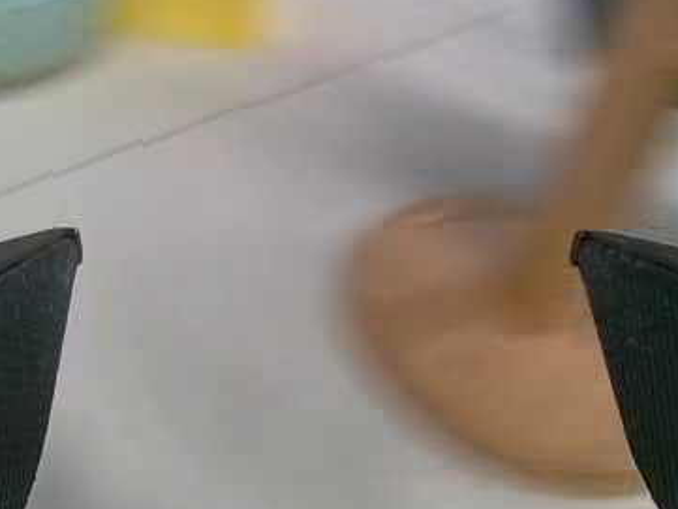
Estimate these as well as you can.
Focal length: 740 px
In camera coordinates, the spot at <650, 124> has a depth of 0.200 metres.
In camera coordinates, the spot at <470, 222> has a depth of 0.294 metres.
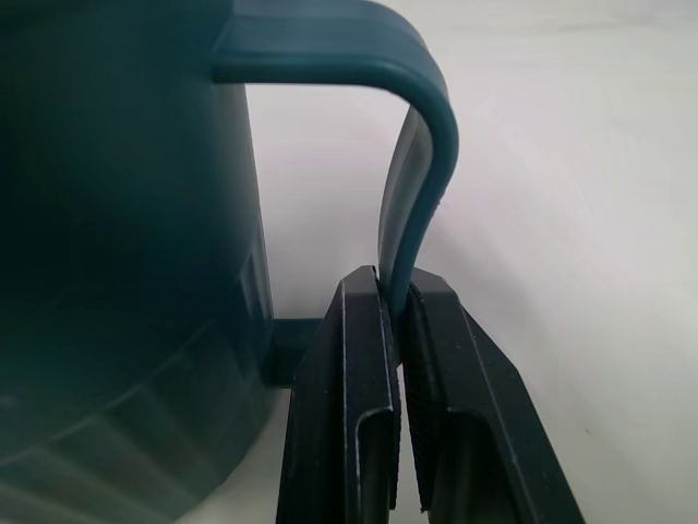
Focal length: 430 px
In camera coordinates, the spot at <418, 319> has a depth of 0.070 metres.
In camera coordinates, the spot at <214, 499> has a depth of 0.099 metres.
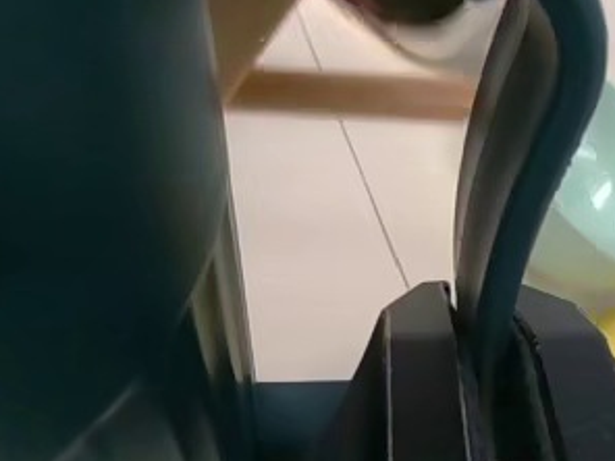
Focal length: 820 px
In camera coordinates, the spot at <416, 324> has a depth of 0.077 metres.
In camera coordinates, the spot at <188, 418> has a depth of 0.081 metres.
